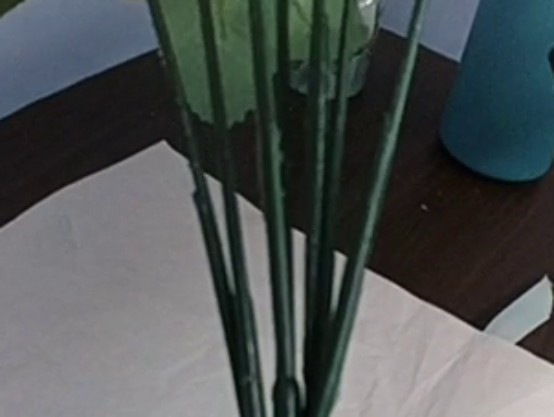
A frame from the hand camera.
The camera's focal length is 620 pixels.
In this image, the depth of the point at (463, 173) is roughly 47.2 centimetres.
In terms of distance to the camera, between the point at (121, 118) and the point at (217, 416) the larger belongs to the point at (121, 118).
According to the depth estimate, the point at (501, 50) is 41.2 centimetres from the camera.
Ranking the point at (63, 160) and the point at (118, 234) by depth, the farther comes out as the point at (63, 160).
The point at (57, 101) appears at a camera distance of 51.3 centimetres.
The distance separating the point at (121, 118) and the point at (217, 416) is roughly 28.5 centimetres.
